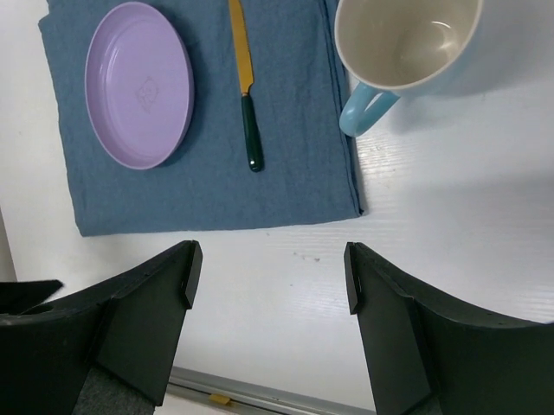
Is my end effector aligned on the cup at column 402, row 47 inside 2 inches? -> no
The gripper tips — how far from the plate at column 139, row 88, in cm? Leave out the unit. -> 38.9
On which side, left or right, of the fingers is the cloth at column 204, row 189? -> left
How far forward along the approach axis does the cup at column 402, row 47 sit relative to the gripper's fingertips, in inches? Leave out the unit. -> 7.7
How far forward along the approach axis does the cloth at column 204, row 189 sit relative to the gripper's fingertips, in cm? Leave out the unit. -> 20.1
